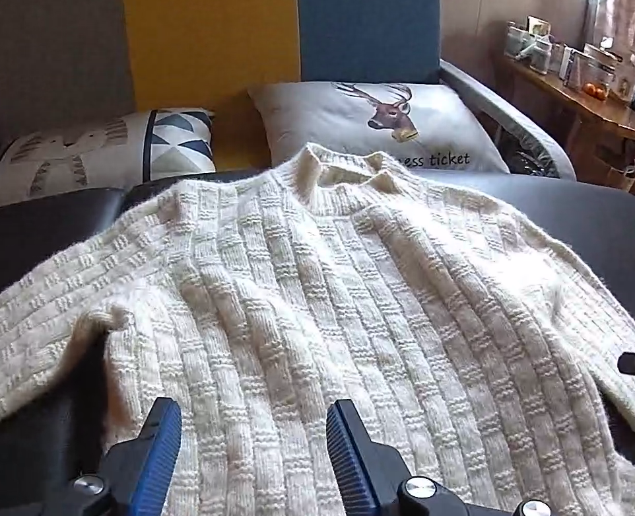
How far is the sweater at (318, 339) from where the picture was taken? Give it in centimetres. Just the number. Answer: 25.9
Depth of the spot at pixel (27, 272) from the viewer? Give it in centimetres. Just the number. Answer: 30.8
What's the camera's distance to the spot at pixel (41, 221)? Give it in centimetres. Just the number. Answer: 36.5
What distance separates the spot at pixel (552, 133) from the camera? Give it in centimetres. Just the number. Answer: 135.9
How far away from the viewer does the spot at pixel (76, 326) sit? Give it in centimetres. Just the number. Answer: 22.8
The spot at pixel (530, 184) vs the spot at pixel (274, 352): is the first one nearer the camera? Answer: no
